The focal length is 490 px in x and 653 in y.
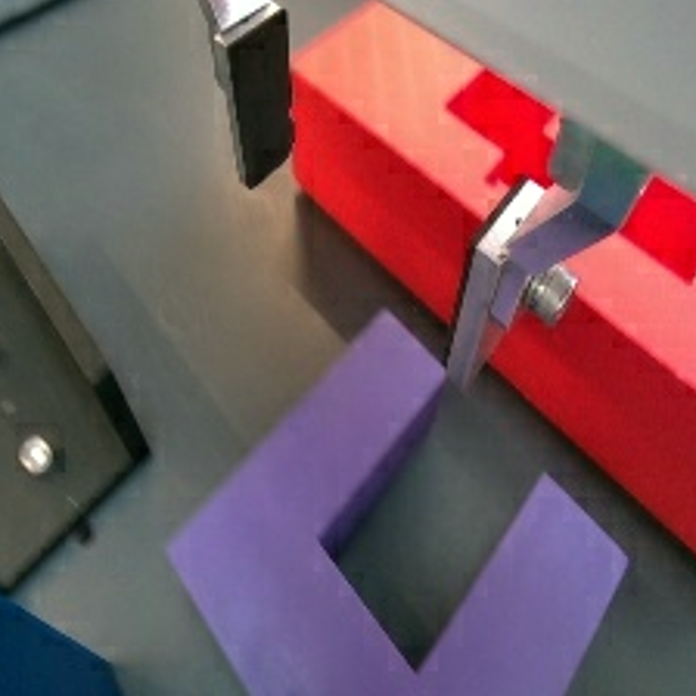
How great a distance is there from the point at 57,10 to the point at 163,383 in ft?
0.84

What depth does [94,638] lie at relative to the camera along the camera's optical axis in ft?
0.52

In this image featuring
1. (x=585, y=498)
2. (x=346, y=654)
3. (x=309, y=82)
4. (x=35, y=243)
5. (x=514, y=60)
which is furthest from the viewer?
(x=35, y=243)

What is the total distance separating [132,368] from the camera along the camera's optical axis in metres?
0.20

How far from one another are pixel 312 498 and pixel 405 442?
0.133 feet

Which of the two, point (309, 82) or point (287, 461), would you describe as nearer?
point (287, 461)

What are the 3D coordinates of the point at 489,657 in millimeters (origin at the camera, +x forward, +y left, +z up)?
(134, -39, -64)

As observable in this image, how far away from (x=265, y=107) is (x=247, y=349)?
3.06 inches

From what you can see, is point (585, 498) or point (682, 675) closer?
point (682, 675)

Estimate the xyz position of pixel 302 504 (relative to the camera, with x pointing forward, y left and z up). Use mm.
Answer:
(151, 14, -37)

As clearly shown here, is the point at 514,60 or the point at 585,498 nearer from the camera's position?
the point at 514,60

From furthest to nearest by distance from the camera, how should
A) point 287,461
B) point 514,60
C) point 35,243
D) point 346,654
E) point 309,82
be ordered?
point 35,243 → point 309,82 → point 287,461 → point 346,654 → point 514,60

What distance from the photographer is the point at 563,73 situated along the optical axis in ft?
0.21

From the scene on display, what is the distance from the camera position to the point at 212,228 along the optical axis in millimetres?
241

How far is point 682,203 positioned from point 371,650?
0.17 metres

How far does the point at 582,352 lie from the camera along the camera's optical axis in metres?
0.17

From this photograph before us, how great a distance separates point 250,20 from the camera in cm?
14.9

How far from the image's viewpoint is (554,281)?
13.3cm

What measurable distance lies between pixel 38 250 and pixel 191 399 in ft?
0.35

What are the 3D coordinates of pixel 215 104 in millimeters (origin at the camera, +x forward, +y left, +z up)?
(285, 79, 109)

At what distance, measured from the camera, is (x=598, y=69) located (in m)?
0.06

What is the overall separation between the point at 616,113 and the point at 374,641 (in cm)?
11.4

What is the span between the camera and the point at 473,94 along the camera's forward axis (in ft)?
0.73
